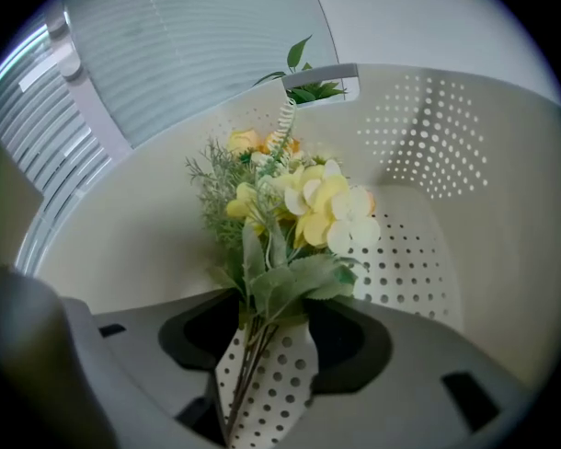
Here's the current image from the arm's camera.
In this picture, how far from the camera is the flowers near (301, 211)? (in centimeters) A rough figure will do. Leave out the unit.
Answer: 8
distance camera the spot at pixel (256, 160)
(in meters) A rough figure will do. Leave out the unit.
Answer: 0.12
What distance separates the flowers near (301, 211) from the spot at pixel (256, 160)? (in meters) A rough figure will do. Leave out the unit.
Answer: 0.07
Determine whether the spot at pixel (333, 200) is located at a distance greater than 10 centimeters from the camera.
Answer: no
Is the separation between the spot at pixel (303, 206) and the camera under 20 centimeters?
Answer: yes
